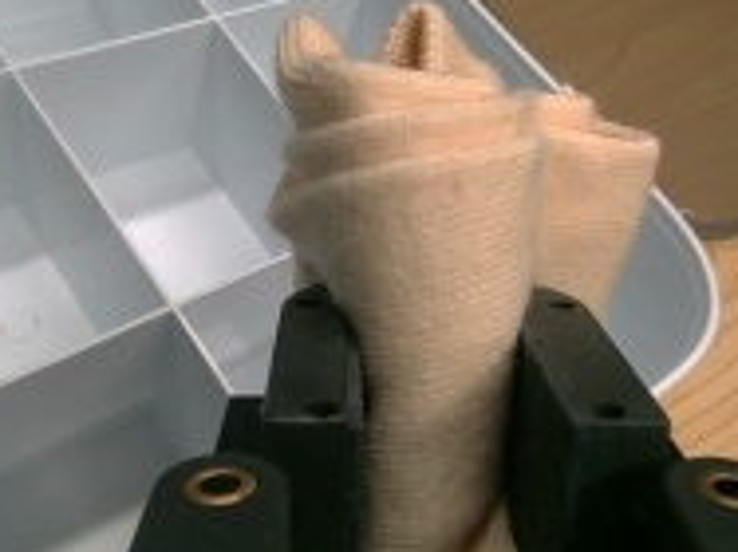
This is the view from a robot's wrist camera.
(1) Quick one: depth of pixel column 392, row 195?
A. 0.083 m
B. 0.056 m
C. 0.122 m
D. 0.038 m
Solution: A
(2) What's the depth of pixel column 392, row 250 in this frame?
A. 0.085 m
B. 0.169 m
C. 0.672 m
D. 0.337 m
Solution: A
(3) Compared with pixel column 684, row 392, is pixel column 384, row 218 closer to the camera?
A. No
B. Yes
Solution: B
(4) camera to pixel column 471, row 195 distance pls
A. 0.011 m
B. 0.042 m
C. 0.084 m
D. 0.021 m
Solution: C
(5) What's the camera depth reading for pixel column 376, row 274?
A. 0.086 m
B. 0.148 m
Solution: A
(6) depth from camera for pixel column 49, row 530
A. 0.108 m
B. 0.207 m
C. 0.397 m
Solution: B
